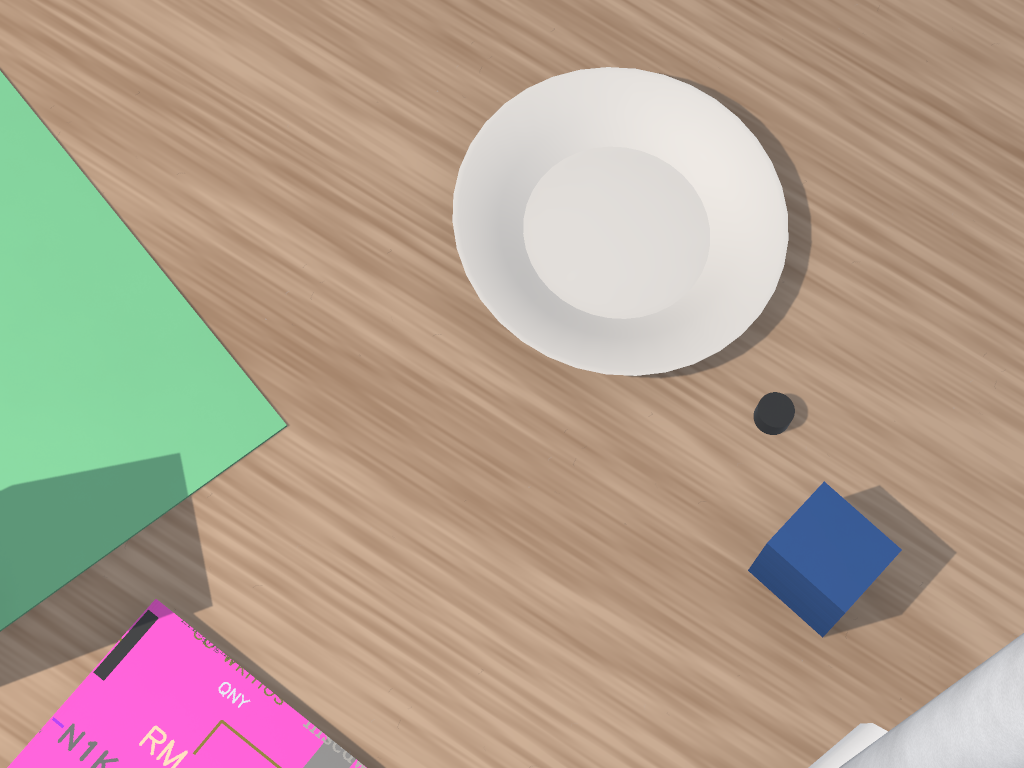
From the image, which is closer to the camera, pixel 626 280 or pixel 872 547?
pixel 872 547

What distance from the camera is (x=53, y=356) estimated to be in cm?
107.2

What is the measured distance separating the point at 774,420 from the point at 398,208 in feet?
0.73

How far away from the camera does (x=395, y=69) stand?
1.15 metres

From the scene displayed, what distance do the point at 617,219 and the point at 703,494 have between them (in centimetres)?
15.3

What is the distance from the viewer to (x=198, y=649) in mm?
1015

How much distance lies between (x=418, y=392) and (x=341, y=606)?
117 mm

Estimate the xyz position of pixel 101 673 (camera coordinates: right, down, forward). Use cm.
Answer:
(-19.1, 13.5, 100.8)

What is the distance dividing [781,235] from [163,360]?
0.32 metres

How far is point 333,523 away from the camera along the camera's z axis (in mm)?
1057

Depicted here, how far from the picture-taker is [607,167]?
3.715 feet

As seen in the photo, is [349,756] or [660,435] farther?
[660,435]

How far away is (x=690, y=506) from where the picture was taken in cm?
107.5

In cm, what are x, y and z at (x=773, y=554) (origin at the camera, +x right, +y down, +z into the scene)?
(12.4, 8.1, 102.5)

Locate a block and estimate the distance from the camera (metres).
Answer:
[823, 559], 1.020 metres

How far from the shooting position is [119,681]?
3.304ft

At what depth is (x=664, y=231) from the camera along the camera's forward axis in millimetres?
1122

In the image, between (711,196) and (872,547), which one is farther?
(711,196)
